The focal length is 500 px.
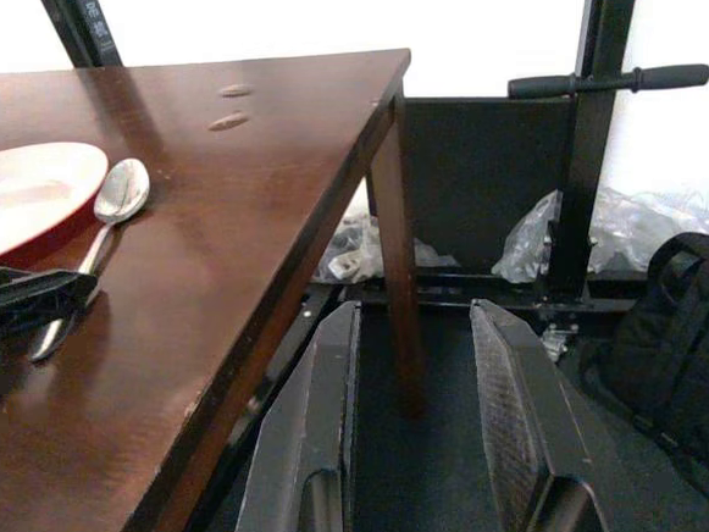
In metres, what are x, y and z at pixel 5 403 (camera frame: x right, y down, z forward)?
(-0.170, 0.067, 0.243)

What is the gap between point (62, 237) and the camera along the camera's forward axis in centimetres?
34.0

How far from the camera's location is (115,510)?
186 millimetres

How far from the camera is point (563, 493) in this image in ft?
0.216

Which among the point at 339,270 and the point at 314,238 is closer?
the point at 314,238

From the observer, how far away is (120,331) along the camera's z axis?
27.1 cm

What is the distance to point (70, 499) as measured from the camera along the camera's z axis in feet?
0.637

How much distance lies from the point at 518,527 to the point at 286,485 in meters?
0.045

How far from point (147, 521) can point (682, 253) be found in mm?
825

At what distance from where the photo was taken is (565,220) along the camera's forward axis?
86.9 centimetres

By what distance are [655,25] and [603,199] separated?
0.306 meters

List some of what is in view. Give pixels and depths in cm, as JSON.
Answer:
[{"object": "black stand post", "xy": [592, 125], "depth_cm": 75.5}, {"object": "leg", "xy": [392, 245], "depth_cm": 69.8}]

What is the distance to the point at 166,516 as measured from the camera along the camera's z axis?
7.94 inches

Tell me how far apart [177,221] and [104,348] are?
0.395 ft

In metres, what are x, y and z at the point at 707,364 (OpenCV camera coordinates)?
(0.532, 0.148, 0.738)

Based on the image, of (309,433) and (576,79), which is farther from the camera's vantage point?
(576,79)

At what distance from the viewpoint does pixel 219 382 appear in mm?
235

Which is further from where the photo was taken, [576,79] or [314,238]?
[576,79]
